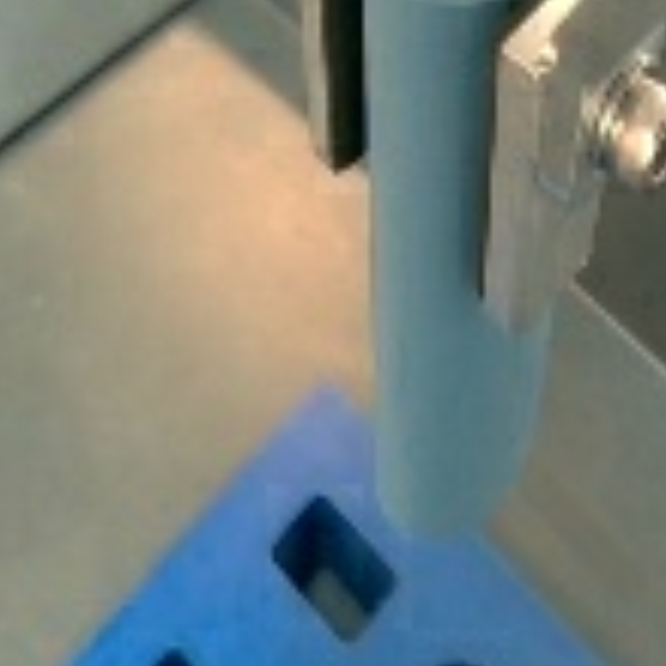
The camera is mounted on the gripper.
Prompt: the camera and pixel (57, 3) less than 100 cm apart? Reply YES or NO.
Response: YES

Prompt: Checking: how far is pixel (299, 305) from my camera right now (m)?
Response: 0.467 m

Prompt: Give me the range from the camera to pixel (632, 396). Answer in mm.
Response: 438 mm

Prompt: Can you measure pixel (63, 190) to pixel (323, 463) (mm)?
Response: 211 mm

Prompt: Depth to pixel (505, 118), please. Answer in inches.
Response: 4.6 in

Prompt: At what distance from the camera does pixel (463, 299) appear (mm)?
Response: 147 mm

